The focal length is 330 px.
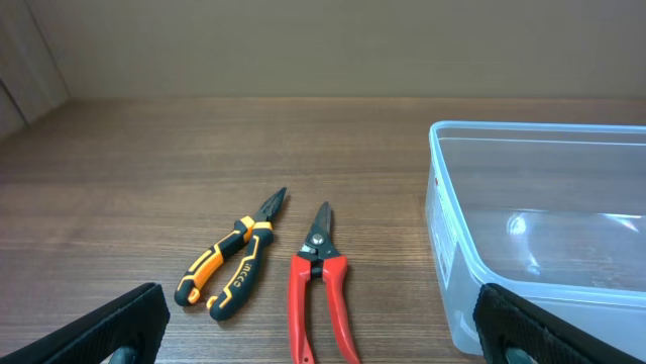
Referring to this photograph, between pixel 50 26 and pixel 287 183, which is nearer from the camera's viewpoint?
pixel 287 183

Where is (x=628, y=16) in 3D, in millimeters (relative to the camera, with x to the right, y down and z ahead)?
(467, -255, 500)

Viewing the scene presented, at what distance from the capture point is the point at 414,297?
27.3 cm

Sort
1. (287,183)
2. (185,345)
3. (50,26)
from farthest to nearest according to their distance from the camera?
(50,26) → (287,183) → (185,345)

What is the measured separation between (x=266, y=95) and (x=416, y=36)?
0.930 feet

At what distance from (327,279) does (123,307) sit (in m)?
0.21

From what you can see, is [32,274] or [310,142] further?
[310,142]

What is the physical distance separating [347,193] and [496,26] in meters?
0.39

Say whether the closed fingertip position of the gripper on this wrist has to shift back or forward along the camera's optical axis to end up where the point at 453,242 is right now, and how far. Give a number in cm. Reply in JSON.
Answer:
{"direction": "forward", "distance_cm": 11.7}

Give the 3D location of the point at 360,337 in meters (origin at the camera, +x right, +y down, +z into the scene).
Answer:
(0.028, 0.117, 0.247)

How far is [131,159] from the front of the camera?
45.9cm

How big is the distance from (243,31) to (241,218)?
35.8cm

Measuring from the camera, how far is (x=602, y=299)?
0.16 meters

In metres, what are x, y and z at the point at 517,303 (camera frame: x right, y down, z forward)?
(0.046, 0.029, 0.077)

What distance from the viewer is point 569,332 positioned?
64mm

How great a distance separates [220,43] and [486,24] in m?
0.44

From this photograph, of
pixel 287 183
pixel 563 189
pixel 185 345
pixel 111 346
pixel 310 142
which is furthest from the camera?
pixel 310 142

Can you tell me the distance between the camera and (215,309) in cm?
25.1

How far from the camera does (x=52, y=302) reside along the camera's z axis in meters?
0.28

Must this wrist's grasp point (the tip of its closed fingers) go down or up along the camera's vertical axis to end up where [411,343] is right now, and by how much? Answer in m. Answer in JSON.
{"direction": "down", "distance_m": 0.086}

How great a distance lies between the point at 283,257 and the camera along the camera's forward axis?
0.31m

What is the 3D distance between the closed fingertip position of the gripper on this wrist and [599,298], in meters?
0.16

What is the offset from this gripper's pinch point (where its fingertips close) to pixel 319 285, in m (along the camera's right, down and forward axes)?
(-0.003, 0.056, 0.190)

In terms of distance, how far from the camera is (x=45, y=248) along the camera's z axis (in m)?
0.33

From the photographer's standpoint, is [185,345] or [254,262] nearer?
[185,345]

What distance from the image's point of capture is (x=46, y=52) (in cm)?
58.5

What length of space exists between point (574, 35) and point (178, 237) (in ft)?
2.14
